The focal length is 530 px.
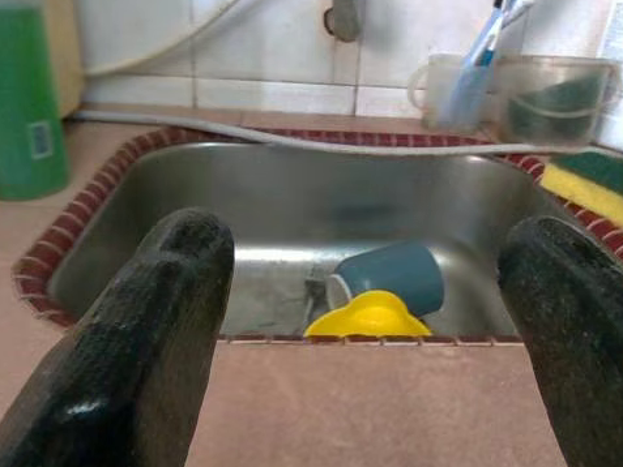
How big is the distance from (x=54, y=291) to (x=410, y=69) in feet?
1.47

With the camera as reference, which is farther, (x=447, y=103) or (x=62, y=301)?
(x=447, y=103)

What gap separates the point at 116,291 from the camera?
7.3 centimetres

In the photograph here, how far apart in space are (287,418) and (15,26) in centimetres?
29.4

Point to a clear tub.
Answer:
(553, 102)

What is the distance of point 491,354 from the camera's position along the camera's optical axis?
263mm

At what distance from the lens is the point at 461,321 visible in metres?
0.54

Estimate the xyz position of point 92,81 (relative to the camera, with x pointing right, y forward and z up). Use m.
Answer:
(-0.243, 0.581, 0.170)

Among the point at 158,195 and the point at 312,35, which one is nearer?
the point at 158,195

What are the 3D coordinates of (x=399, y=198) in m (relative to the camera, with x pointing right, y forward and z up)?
(0.096, 0.574, 0.039)

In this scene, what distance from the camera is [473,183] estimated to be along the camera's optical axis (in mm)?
553

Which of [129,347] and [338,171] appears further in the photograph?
[338,171]

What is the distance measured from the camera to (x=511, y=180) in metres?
0.53

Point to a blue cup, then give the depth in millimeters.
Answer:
(389, 277), 481 millimeters

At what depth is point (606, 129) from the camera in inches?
21.76

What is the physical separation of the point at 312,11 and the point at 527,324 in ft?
1.76

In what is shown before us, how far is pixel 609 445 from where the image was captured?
6.9cm

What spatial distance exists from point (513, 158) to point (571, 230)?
47.5 centimetres

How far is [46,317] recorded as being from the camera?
0.27 metres
